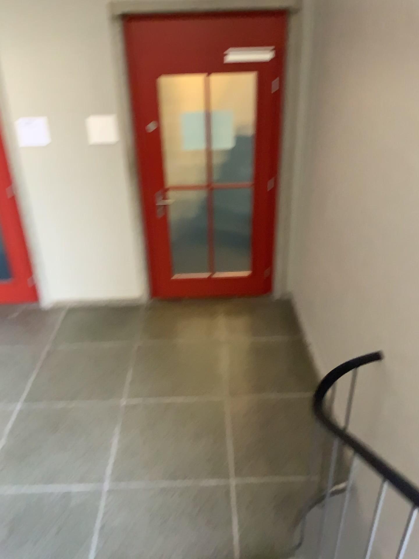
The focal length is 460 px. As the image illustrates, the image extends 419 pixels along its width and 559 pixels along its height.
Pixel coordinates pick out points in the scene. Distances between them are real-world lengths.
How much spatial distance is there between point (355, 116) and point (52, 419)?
8.71ft

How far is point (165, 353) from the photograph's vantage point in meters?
3.74

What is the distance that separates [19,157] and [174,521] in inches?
116

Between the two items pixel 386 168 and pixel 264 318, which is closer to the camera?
pixel 386 168

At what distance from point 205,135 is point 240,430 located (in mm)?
2300

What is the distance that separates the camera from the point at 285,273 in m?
4.22

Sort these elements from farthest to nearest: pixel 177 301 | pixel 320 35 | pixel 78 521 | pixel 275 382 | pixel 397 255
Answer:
1. pixel 177 301
2. pixel 275 382
3. pixel 320 35
4. pixel 78 521
5. pixel 397 255

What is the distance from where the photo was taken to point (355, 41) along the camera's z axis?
92.9 inches

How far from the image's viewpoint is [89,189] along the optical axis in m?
3.89

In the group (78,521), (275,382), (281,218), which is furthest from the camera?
(281,218)

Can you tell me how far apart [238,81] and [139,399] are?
2.51 meters

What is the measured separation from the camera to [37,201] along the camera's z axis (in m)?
3.92

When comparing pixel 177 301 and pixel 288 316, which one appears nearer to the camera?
pixel 288 316

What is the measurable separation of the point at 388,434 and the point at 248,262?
2426 mm

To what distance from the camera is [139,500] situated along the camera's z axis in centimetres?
257

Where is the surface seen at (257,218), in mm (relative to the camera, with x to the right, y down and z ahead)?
(415, -523, 4078)

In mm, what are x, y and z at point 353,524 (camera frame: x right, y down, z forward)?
(766, 1317, 2480)

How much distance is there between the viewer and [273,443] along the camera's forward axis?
2895 mm

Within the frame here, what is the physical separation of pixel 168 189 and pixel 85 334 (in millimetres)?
1436

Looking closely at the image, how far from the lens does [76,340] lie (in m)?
3.92

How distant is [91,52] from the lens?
340cm

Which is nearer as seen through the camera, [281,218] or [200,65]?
[200,65]

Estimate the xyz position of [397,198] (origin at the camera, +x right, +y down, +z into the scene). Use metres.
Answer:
(0.77, -0.33, 1.90)
